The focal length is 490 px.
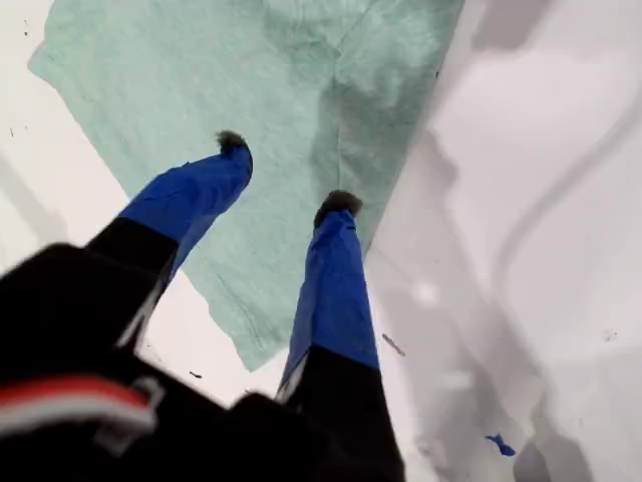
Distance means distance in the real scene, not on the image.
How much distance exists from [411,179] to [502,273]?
0.06 meters

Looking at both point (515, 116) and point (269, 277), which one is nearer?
point (515, 116)

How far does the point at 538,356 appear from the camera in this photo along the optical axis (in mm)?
230

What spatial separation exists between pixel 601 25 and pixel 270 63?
14.0 centimetres

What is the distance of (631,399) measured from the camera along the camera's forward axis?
0.22m

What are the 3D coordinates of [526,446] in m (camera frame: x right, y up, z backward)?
(0.103, -0.101, -0.245)

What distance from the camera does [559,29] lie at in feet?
0.62

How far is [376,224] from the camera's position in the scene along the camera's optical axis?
0.24 m

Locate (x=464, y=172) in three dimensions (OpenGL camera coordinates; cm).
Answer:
(6.5, 3.1, -21.8)

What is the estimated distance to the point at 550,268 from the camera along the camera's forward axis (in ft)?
0.71

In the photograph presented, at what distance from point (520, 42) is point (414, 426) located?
7.70 inches

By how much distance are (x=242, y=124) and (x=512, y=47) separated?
0.13 metres

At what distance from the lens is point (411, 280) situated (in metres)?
0.24

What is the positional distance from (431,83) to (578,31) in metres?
0.06

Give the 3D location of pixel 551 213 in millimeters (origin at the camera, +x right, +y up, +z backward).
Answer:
(98, 12, -209)

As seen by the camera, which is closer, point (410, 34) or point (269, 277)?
point (410, 34)

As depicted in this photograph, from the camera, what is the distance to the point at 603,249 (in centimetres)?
20.4

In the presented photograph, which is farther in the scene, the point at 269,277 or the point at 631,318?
the point at 269,277

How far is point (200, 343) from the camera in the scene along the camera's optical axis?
0.34 meters

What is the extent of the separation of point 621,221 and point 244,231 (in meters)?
0.18

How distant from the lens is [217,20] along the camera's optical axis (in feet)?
0.80
